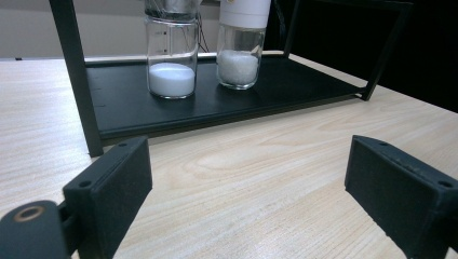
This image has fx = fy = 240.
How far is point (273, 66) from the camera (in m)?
0.445
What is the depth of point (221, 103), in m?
0.285
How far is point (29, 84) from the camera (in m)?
0.292
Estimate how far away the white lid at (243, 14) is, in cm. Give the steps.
Physical size ≈ 5.6 cm
Endpoints: (220, 14), (268, 14)
Size in the image = 268 - 220 = 48 px
Depth = focal length × physical size / size in the image = 240 × 5.6 / 48 = 28.0 cm
